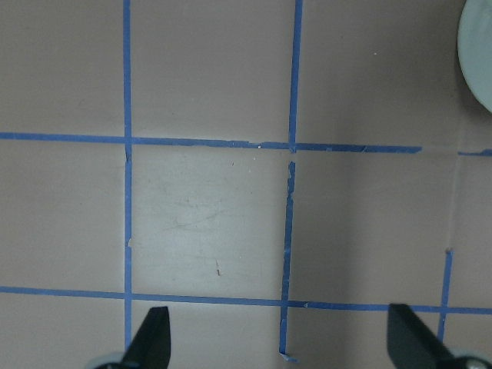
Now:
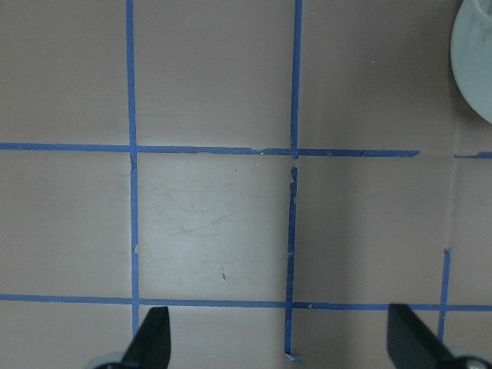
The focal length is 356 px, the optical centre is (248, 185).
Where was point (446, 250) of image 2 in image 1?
[448, 251]
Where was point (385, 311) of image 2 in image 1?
[385, 312]
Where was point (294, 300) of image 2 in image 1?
[289, 298]
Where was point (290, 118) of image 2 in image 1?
[288, 111]
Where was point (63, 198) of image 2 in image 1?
[56, 190]
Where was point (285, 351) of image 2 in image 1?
[280, 351]
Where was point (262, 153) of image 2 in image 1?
[259, 147]
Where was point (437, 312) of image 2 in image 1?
[438, 314]
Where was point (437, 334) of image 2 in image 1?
[437, 335]
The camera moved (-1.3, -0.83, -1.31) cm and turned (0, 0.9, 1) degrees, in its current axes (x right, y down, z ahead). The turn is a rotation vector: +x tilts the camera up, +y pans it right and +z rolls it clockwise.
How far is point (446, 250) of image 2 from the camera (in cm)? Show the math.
In image 1: (448, 251)
Lens distortion: small
Corrected for the turn = (448, 251) rotated by (0, -0.9, -1) degrees = (442, 247)
Disparity in x = 442 - 446 = -4 px, too small to triangulate
Estimated depth ≈ 54.5 cm
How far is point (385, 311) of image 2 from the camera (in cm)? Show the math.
In image 1: (385, 312)
Lens distortion: small
Corrected for the turn = (385, 312) rotated by (0, -0.9, -1) degrees = (381, 309)
Disparity in x = 381 - 385 = -4 px, too small to triangulate
Estimated depth ≈ 55.8 cm
